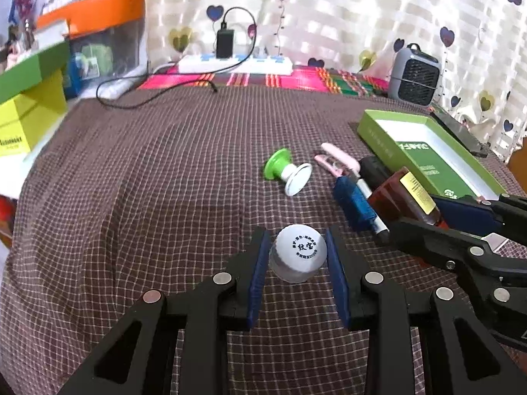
How wide does the hand have to open to take the small white bottle near (298, 259)?
[A] 1.4 centimeters
[B] 3.1 centimeters

B

From where this photo was taken, how far away is the checked cloth near (142, 199)?
[A] 18.4 centimeters
[B] 35.3 centimeters

A

i need the depth for the small white bottle near (298, 259)
[A] 18.6 centimeters
[B] 10.6 centimeters

B

